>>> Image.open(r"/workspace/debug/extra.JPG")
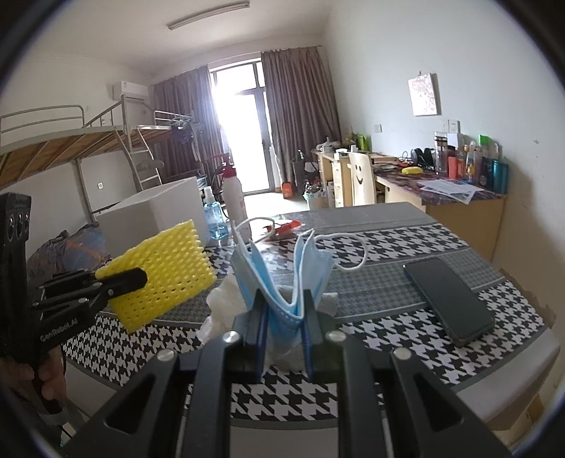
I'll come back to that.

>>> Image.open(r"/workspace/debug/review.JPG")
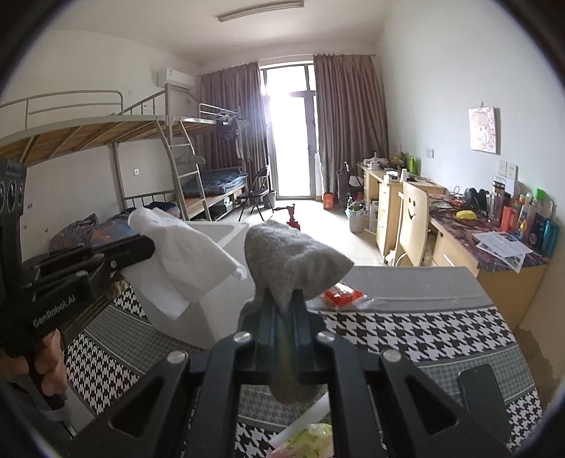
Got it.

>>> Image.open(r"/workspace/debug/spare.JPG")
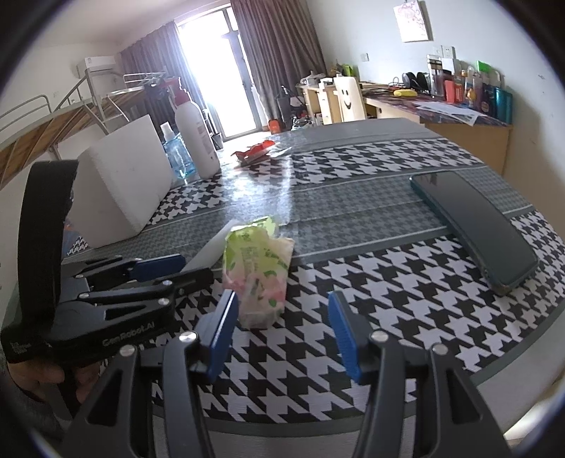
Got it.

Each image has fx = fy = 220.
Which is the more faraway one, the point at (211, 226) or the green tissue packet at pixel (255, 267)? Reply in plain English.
It would be the point at (211, 226).
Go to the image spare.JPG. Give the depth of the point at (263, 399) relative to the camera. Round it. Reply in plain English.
Roughly 0.10 metres from the viewpoint.
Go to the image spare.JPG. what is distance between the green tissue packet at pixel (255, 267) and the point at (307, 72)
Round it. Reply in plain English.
I'd say 3.82 metres.
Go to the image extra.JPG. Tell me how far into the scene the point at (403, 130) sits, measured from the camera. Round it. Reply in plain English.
I'd say 1.44 metres.
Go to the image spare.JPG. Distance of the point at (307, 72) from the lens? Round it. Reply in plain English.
About 2.74 metres from the camera.
